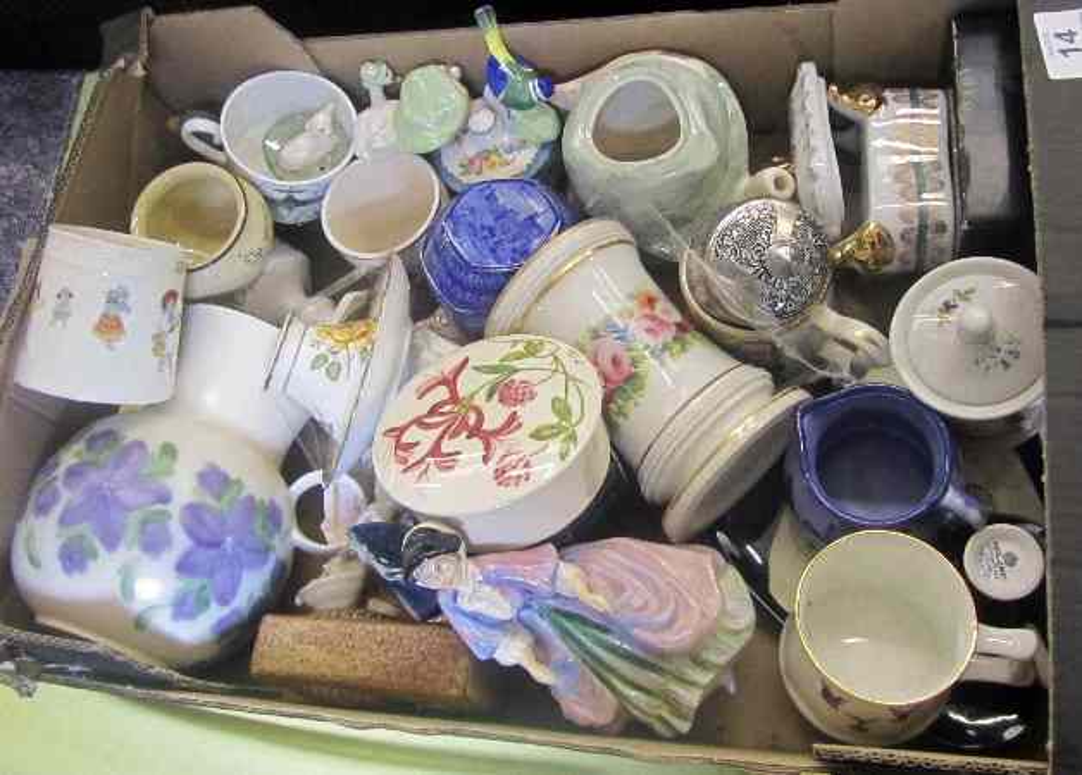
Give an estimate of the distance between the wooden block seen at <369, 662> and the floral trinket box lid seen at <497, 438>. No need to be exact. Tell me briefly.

About 13 centimetres apart.

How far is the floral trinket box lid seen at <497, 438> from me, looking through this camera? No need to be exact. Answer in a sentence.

The depth is 89 centimetres.

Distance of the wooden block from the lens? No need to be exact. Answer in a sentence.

The wooden block sits about 91 centimetres away.

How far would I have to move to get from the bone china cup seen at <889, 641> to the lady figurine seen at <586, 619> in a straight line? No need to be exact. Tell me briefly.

roughly 15 centimetres

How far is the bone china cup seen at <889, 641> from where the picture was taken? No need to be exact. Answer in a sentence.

It's roughly 92 centimetres from the lens.

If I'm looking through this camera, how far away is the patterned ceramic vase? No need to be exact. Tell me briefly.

Close to 92 centimetres.

